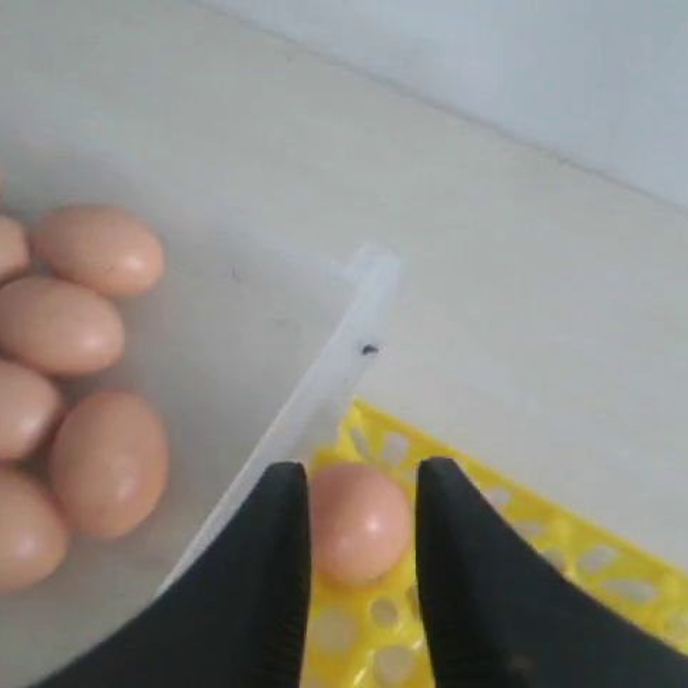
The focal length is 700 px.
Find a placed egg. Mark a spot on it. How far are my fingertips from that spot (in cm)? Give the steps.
Where the fingertips would meet: at (360, 515), depth ~ 12.0 cm
Placed egg: at (357, 519), depth ~ 23.7 cm
Forward = object depth - fingertip depth = 23.7 - 12.0 = 11.7 cm
Right of the fingertips ~ 0.1 cm
Down from the fingertips ~ 3.4 cm
Straight-line distance = sqrt(forward**2 + right**2 + down**2) = sqrt(11.7**2 + 0.1**2 + 3.4**2) = 12.2 cm
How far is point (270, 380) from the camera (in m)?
0.33
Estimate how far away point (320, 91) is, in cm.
43.5
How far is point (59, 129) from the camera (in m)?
0.40
